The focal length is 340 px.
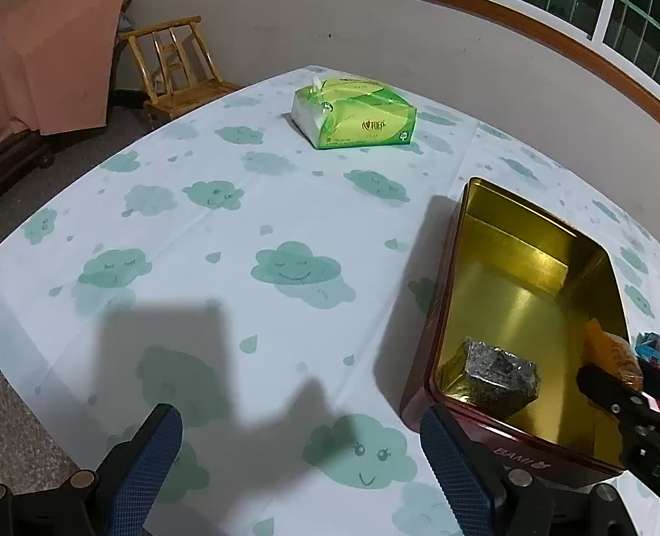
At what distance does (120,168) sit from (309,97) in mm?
237

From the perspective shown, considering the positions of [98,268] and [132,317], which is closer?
[132,317]

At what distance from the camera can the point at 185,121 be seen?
0.42 metres

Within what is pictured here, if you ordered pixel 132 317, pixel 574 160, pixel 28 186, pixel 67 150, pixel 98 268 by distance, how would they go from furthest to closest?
pixel 67 150
pixel 28 186
pixel 574 160
pixel 98 268
pixel 132 317

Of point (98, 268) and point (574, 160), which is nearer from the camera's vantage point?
point (98, 268)

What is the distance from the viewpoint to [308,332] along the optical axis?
225 mm

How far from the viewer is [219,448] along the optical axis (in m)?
0.17

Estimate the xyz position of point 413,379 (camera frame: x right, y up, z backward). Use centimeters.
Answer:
(5.1, -6.5, -19.3)

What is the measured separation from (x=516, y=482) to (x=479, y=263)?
256 millimetres

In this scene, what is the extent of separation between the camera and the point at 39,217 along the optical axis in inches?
10.82

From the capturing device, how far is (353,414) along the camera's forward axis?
191 mm

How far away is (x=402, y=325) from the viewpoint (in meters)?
0.24

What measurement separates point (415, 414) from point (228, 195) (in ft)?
0.82

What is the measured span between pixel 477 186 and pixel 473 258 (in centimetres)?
7.0

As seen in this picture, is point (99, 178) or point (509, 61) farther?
point (509, 61)

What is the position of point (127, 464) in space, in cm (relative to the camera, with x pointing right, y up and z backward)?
(-5.0, -4.7, -6.3)

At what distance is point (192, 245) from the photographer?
0.874ft

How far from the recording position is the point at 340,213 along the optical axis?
313 mm

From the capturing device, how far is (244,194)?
317 millimetres

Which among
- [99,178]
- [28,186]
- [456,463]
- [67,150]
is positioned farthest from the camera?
[67,150]

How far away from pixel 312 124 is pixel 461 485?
0.38 metres

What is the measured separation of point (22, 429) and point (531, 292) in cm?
114.8

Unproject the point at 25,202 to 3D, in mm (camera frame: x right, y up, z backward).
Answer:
(-1486, 400, -1186)
